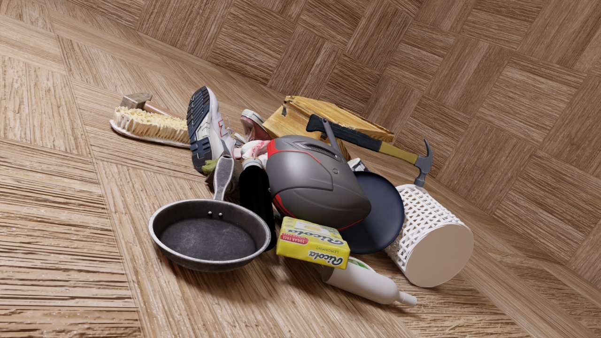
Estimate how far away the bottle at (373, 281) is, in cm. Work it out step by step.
Opposite edges: (322, 266), (416, 301)
True size across the line of sight ≈ 19.3 cm
Apparent size = √((416 − 322)² + (301 − 266)²) = 100 px
Focal length ≈ 430 px
Depth = focal length × true size / apparent size = 430 × 19.3 / 100 = 83.0 cm
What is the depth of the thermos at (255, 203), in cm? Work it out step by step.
Opposite edges: (249, 157), (264, 251)
True size across the line of sight ≈ 18.6 cm
Apparent size = √((264 − 249)² + (251 − 157)²) = 95 px
Depth = focal length × true size / apparent size = 430 × 18.6 / 95 = 84.2 cm
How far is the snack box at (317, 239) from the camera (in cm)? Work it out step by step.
Opposite edges: (279, 236), (350, 252)
True size across the line of sight ≈ 13.4 cm
Apparent size = √((350 − 279)² + (252 − 236)²) = 73 px
Depth = focal length × true size / apparent size = 430 × 13.4 / 73 = 78.9 cm
